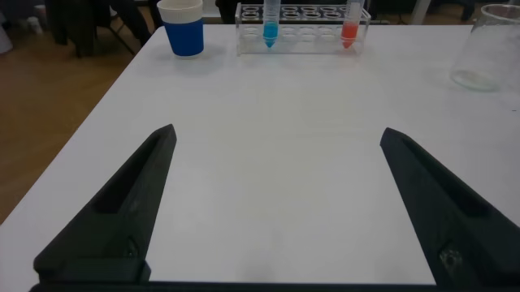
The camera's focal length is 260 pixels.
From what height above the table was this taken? 22.3 cm.
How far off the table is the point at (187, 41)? 3.4 cm.
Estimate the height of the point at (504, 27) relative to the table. 9.5 cm.
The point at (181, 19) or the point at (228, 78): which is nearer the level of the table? The point at (228, 78).
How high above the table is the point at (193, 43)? 2.8 cm.
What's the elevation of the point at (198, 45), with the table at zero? 2.2 cm.
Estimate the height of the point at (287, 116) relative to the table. 0.0 cm.
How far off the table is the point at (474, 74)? 2.6 cm.
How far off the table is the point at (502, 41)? 7.8 cm.
